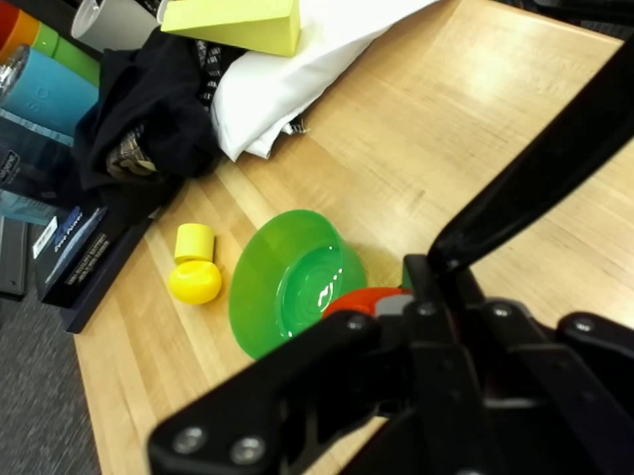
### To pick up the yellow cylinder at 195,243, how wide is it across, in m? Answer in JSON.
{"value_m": 0.038}

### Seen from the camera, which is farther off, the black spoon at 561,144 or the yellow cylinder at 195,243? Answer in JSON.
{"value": "yellow cylinder"}

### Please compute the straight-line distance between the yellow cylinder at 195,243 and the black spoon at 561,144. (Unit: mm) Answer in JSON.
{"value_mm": 440}

